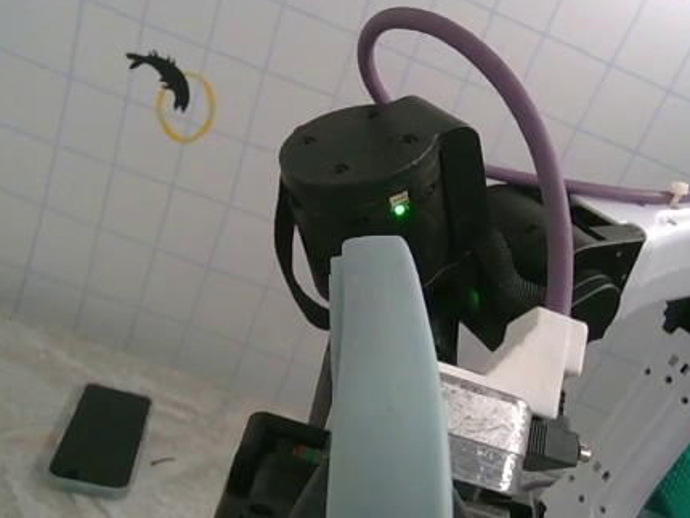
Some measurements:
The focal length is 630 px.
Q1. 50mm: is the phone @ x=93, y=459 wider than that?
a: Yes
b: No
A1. a

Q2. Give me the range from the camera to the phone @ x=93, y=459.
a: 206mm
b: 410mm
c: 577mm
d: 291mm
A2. c

